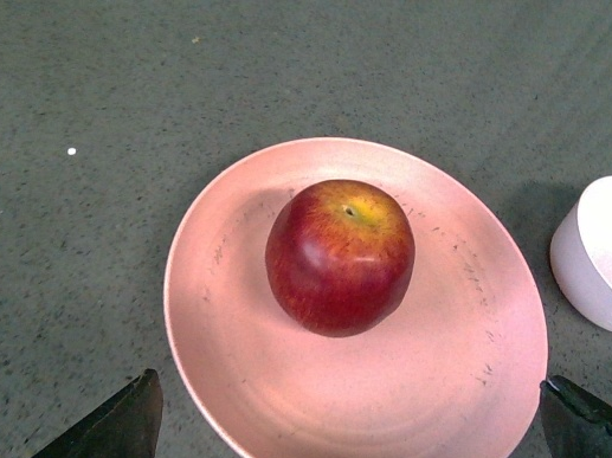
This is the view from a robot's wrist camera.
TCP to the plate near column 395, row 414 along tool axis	11.5 centimetres.
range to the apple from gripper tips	13.1 centimetres.
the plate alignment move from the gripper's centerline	Right: 4.2 centimetres; down: 12.1 centimetres.
